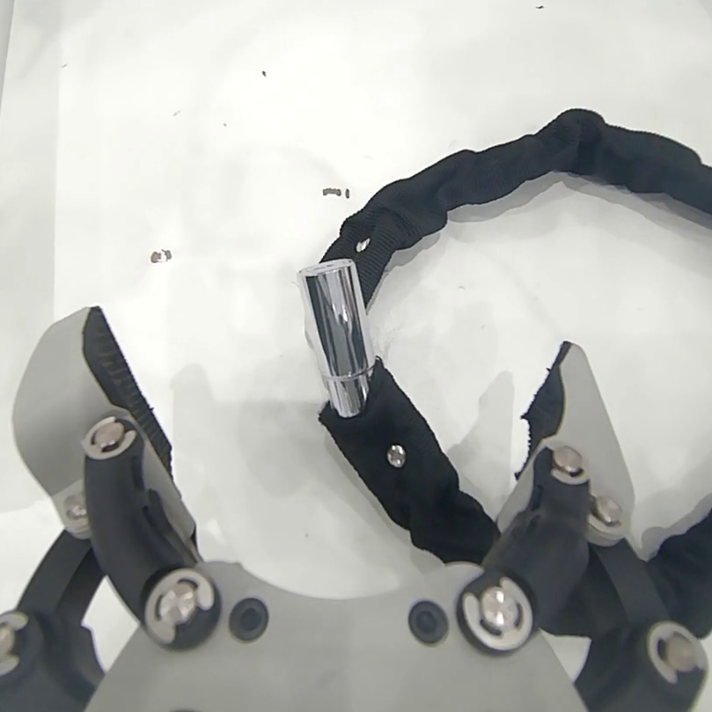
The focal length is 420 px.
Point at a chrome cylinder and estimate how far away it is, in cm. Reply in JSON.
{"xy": [334, 335], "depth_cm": 12.7}
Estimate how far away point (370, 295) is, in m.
0.155
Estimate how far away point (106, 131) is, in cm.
20.2
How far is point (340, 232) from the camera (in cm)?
16.7
